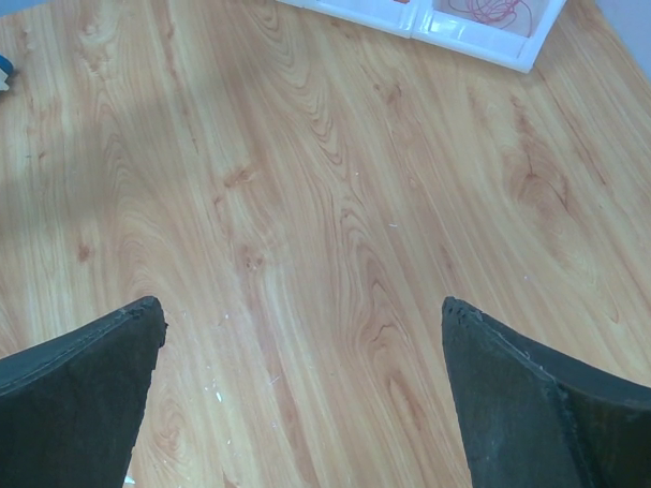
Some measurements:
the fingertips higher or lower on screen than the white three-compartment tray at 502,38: lower
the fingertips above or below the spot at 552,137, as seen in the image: below
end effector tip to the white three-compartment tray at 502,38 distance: 40.7 cm
